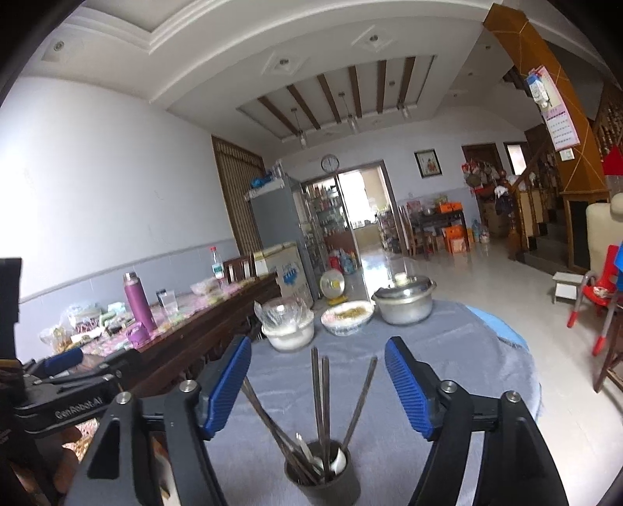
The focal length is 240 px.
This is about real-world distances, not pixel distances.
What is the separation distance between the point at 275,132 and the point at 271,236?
1879mm

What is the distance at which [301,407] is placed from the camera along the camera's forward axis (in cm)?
46.1

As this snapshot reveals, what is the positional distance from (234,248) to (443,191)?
161.07 inches

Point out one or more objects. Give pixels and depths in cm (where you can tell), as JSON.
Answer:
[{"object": "grey tablecloth", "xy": [447, 350], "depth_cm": 49.8}, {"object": "red chair", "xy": [600, 292]}, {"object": "white spoon", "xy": [336, 461], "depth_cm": 21.4}, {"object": "metal utensil cup", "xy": [322, 487]}]

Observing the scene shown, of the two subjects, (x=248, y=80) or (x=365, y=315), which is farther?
(x=248, y=80)

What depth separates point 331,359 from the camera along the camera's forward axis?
63.2 centimetres

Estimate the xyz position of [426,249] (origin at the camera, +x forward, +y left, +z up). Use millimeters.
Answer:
(4125, -2062, 475)

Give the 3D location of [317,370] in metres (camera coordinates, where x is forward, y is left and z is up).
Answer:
(0.261, -0.002, -0.110)

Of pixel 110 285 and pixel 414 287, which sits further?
pixel 110 285

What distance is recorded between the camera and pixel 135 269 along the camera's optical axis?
1368 mm

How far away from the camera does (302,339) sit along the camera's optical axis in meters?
0.749

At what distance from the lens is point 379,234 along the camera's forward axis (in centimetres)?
504.8

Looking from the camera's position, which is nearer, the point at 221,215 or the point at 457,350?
the point at 457,350

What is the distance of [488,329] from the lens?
496 mm

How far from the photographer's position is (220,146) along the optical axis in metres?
2.764

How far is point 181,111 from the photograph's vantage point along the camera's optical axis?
6.175ft

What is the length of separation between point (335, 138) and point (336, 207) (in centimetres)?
147.6

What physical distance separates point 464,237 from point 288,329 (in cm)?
408.4
